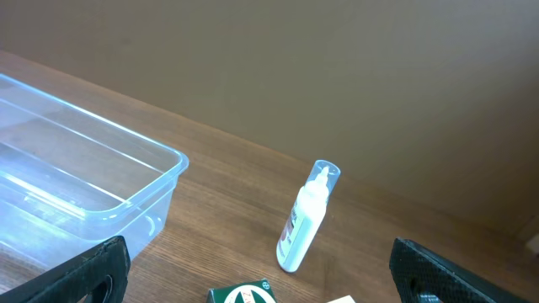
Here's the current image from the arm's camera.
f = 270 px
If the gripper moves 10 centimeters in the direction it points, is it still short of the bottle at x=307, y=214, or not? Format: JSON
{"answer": true}
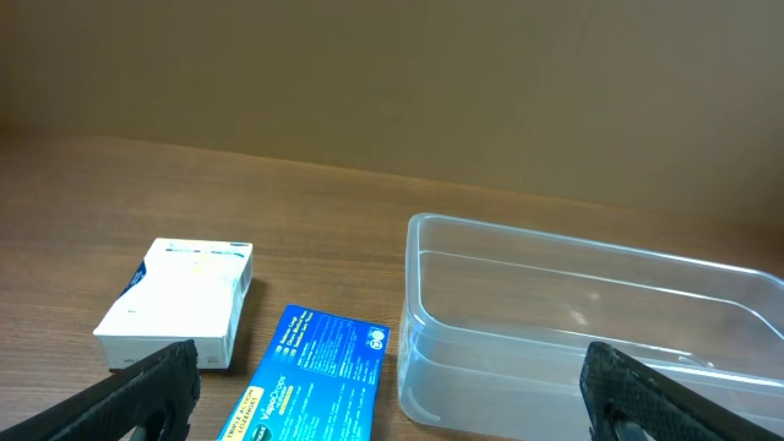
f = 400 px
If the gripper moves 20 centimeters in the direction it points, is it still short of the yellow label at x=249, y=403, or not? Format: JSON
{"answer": false}
